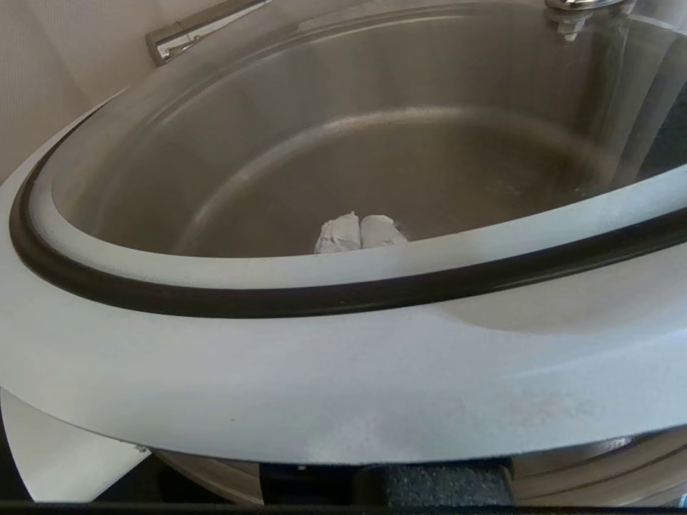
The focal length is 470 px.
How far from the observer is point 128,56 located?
1.062 feet

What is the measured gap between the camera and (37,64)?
29.3 centimetres

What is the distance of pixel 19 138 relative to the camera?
1.003ft

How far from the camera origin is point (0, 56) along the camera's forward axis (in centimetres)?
27.9

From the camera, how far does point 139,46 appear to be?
12.83 inches

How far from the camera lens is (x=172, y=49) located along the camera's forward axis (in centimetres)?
30.5

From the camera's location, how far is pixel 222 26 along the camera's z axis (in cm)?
31.5
